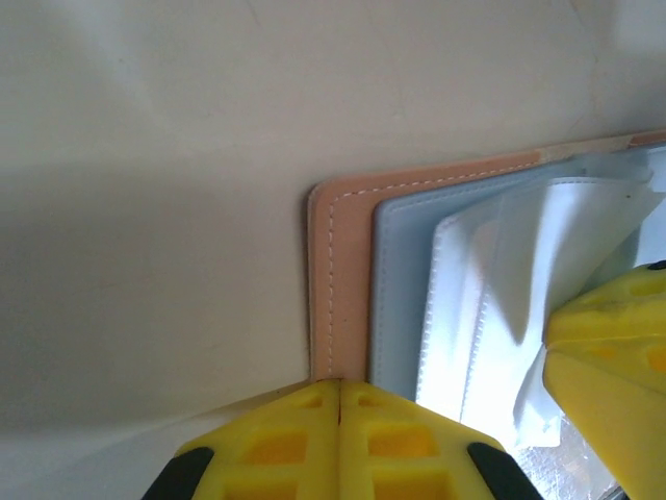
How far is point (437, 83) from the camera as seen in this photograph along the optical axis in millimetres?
79

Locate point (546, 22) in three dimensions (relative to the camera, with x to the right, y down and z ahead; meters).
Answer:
(0.046, -0.049, 0.087)

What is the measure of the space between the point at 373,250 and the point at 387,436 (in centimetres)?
3.4

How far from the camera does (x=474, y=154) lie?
9.1 centimetres

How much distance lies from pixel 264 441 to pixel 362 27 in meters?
0.07

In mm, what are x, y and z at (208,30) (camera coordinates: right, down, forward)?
(-17, -30, 56)

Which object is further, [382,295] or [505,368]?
[505,368]

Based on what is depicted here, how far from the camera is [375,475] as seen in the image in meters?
0.06

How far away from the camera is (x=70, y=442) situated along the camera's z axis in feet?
0.22

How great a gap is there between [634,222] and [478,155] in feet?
0.24

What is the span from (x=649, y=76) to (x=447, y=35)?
0.08 m

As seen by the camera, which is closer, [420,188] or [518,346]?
[420,188]

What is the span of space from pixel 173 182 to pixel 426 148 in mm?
49

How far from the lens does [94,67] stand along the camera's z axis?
0.168 feet

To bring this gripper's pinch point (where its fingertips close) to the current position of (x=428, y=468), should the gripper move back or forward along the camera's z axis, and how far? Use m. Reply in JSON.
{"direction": "back", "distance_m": 0.036}

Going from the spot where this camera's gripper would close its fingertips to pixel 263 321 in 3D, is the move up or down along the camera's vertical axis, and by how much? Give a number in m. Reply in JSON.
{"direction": "up", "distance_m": 0.021}

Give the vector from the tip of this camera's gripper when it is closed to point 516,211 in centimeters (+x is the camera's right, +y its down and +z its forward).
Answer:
(4.1, -4.4, 0.2)

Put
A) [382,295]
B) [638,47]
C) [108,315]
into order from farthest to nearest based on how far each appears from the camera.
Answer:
1. [638,47]
2. [382,295]
3. [108,315]

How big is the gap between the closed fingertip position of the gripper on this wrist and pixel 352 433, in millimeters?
27

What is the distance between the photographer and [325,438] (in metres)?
0.07

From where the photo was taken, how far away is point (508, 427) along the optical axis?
13.6 cm

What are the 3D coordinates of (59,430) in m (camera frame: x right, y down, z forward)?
(-0.045, 0.029, 0.066)

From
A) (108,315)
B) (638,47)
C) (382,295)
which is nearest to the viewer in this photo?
(108,315)

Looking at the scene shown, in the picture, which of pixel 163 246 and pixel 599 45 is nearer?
pixel 163 246

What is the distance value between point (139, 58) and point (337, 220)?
1.57 inches

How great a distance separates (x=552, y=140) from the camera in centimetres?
10.3

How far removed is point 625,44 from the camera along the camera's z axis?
10.4cm
